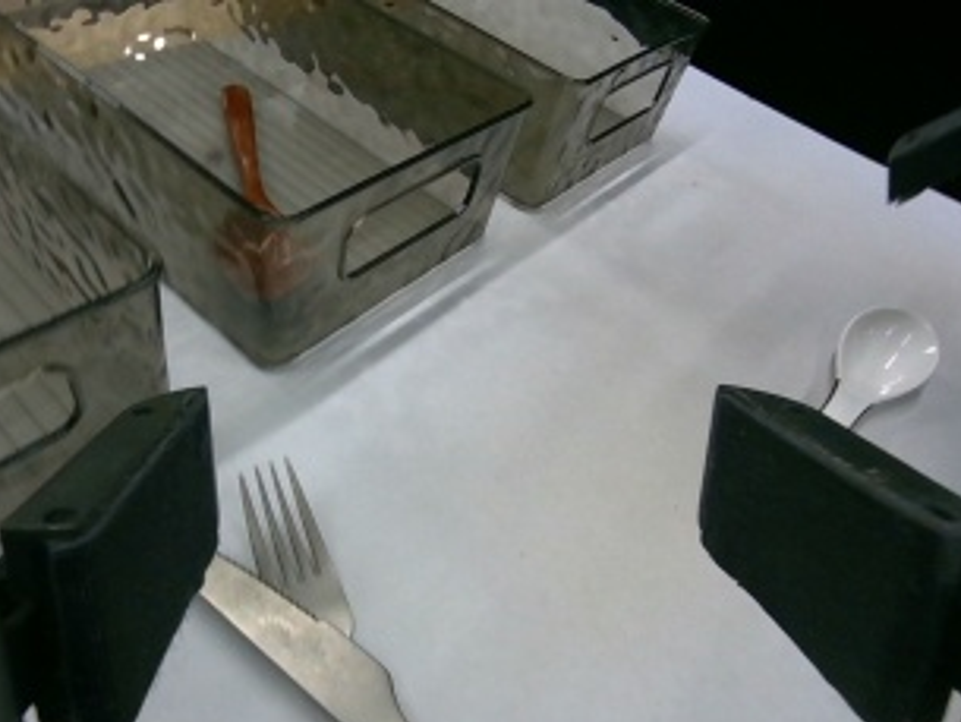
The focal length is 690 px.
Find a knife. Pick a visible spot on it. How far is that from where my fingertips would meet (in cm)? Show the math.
Where the fingertips would meet: pixel (464, 424), depth ≈ 11.4 cm
Knife: pixel (345, 679), depth ≈ 20.4 cm
Ahead = object depth − fingertip depth = 20.4 − 11.4 = 9.0 cm
Right of the fingertips ≈ -2.8 cm
Down from the fingertips ≈ 8.2 cm
Distance = √(ahead² + right² + down²) = √(9.0² + (-2.8)² + 8.2²) = 12.5 cm
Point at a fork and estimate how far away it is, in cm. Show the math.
Position in the image: (291, 559)
Edges: (256, 471), (316, 617)
Size in the image = √((316 − 256)² + (617 − 471)²) = 158 px
True size ≈ 5.6 cm
Distance from the camera = focal length × true size ÷ size in the image = 690 × 5.6 ÷ 158 = 24.5 cm
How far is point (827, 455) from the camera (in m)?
0.076
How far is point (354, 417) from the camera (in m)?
0.270
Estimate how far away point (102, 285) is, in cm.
23.8
